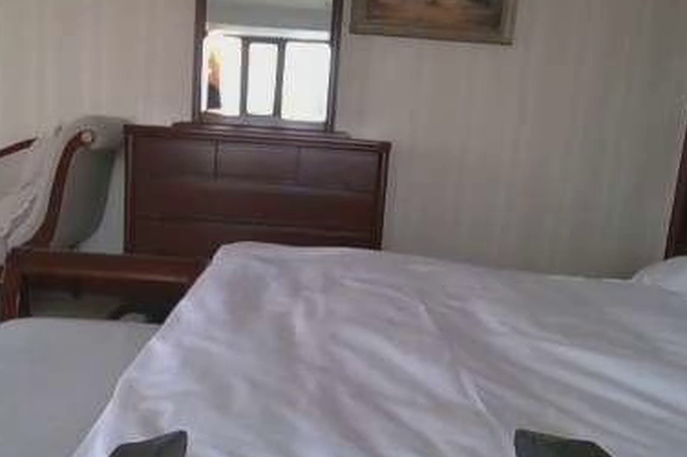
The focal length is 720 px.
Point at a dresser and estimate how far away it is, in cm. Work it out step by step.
Location: (207, 187)
Opposite edges: (127, 188), (384, 199)
Size in pixels = √((384 − 127)² + (199 − 188)²) = 257 px
Real size ≈ 113.0 cm
Depth = focal length × real size / size in pixels = 720 × 113.0 / 257 = 316.6 cm
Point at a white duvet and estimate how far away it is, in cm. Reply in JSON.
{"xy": [329, 375], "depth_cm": 91.0}
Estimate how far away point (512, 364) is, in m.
0.997
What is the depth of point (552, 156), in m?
3.643
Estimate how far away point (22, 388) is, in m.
1.233
